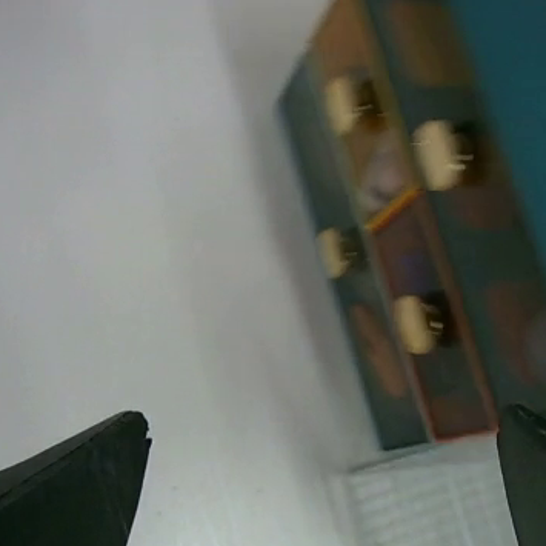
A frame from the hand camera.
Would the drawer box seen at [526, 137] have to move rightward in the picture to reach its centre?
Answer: no
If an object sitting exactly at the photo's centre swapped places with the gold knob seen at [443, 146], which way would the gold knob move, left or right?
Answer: left
